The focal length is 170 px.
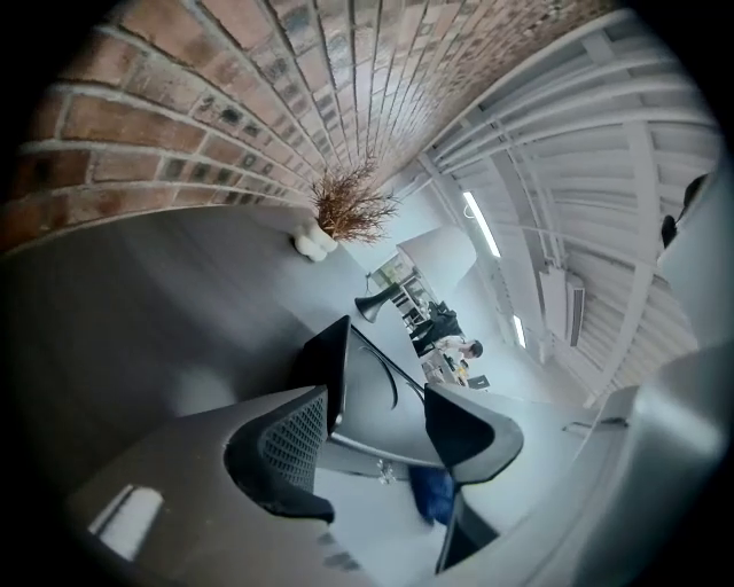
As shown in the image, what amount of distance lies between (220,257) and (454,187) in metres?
3.633

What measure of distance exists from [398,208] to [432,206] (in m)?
0.734

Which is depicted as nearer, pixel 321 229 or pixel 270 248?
pixel 270 248

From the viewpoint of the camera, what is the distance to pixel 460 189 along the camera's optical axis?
2.734 metres

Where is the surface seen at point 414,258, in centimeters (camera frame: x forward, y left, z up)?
(41.4, -10.8, 9.0)

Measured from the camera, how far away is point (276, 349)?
0.193m

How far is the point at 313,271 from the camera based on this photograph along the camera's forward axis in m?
0.415

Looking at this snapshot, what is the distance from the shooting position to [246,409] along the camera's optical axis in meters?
0.064

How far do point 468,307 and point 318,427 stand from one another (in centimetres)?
442.7

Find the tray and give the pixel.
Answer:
[368,394]

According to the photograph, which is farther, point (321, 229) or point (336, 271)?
point (336, 271)

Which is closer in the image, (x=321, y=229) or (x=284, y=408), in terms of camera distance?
(x=284, y=408)

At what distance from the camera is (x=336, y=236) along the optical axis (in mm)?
419

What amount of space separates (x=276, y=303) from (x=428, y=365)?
1.851 meters

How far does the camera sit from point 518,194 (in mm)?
1647

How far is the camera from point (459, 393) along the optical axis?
0.280 ft

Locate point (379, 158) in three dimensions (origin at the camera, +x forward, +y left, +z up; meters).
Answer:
(1.200, -0.070, 1.117)

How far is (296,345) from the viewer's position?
224 millimetres
